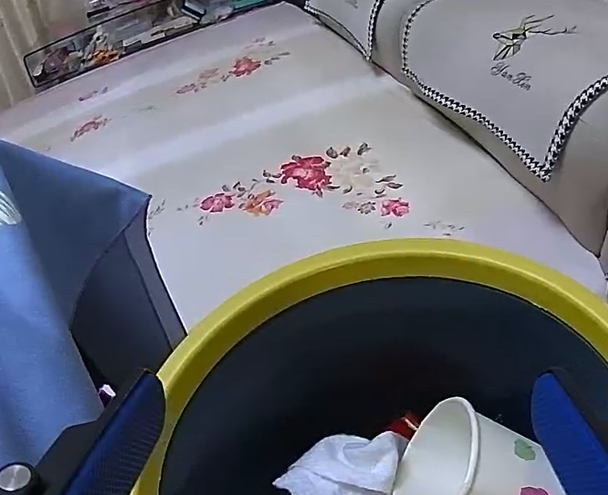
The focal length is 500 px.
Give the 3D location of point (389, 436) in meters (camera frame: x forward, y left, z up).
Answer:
(0.237, -0.042, -0.096)

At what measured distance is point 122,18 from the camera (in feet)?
6.650

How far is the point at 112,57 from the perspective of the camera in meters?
2.041

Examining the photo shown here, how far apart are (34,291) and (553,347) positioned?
0.253m

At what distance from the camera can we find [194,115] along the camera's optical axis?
4.703 feet

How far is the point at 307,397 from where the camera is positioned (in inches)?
10.19

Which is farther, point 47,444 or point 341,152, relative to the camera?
point 341,152

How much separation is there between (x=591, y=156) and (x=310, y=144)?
2.238 ft

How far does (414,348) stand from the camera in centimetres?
25.4

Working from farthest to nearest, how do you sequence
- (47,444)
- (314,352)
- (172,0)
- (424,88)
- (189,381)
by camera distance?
(172,0) > (424,88) > (314,352) > (189,381) > (47,444)

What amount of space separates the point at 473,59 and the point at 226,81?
913 millimetres

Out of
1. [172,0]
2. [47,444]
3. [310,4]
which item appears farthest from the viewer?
[172,0]

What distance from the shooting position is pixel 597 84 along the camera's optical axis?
665 mm

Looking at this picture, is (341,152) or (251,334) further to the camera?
(341,152)

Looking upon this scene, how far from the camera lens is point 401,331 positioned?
0.251m

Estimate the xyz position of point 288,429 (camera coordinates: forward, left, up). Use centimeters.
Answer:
(25.9, 1.0, -9.9)

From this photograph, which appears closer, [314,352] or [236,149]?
[314,352]

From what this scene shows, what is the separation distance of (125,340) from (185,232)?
62.4cm

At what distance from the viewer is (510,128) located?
0.824m

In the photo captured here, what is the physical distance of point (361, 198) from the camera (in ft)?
3.296

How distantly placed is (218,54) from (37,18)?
123.4cm

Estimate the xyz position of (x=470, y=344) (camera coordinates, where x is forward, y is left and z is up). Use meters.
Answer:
(0.243, -0.085, -0.050)

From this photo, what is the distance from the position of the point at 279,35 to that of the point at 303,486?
182.1 cm
